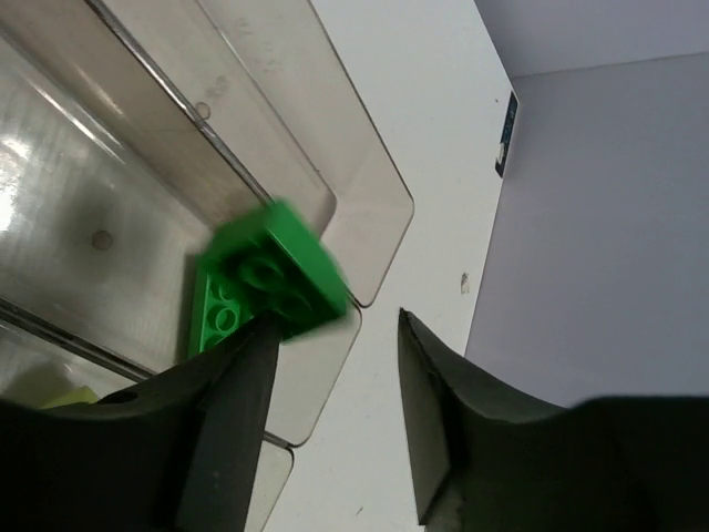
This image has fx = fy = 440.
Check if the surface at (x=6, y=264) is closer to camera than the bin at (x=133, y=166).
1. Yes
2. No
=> 1
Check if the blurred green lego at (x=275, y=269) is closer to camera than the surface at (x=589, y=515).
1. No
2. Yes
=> 1
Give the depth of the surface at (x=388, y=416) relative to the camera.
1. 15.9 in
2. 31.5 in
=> 1
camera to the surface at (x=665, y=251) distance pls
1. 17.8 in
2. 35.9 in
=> 1
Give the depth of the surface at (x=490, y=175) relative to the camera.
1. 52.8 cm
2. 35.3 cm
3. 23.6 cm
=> 1
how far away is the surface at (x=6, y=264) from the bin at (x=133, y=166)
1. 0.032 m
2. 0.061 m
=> 2
